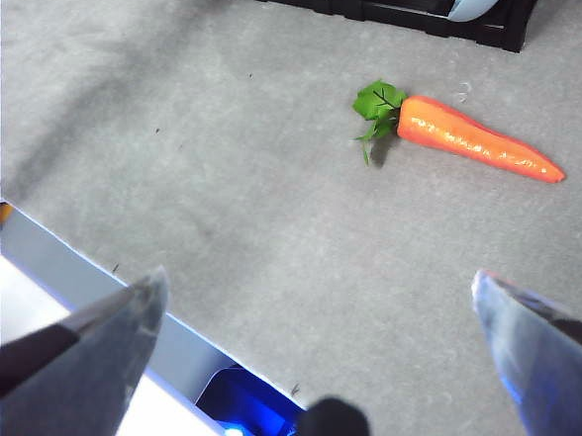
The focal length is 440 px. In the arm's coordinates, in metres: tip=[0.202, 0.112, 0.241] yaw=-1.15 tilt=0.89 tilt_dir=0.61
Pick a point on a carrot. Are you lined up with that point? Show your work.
Carrot: pixel (475, 136)
Going straight down, the gripper lands at: (392, 376)
Gap right in the picture ~ 0.082 m
Gap up in the picture ~ 0.176 m
Picture right, in the arm's axes = (cos(yaw), sin(yaw)) = (cos(-1.15), sin(-1.15)) = (0.408, -0.913)
Picture up, in the arm's axes = (-sin(yaw), cos(yaw)) = (0.913, 0.408)
Move = gap right * picture right + gap up * picture up = 0.082 * (0.408, -0.913) + 0.176 * (0.913, 0.408) = (0.194, -0.003) m
Goal = tip + move = (0.202, 0.112) + (0.194, -0.003) = (0.396, 0.109) m
Length of the move = sqrt(0.194**2 + (-0.003)**2) = 0.194 m
Lined up (within 0.02 m)? 0.194 >= 0.02, so no
